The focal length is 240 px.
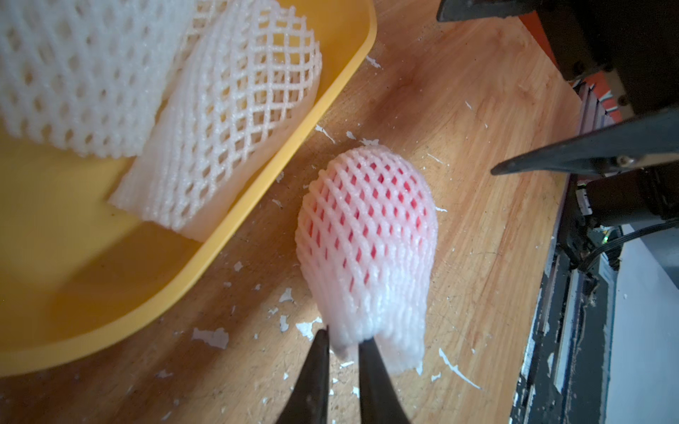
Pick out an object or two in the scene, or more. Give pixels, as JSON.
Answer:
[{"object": "foam net", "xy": [367, 228]}]

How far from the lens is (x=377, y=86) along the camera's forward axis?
23.7 cm

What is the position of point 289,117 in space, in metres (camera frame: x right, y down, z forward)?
(-0.031, -0.046, 0.133)

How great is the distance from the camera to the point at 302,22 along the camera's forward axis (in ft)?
0.450

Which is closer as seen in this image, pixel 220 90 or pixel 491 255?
pixel 220 90

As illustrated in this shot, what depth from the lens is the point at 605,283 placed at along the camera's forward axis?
32.2cm

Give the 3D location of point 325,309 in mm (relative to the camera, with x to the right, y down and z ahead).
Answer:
(-7, 38, 93)

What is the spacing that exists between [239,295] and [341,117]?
0.152m

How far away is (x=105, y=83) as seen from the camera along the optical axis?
3.75 inches

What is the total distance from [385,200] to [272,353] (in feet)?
0.362

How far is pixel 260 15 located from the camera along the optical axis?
0.414ft

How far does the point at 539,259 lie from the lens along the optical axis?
27.5 cm

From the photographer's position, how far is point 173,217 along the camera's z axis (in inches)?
4.02

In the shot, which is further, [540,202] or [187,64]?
[540,202]

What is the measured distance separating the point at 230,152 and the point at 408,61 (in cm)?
23.7

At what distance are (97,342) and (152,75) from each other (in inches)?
3.95

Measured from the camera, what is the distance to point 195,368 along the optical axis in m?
0.127

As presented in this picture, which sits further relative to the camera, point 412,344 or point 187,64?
point 187,64
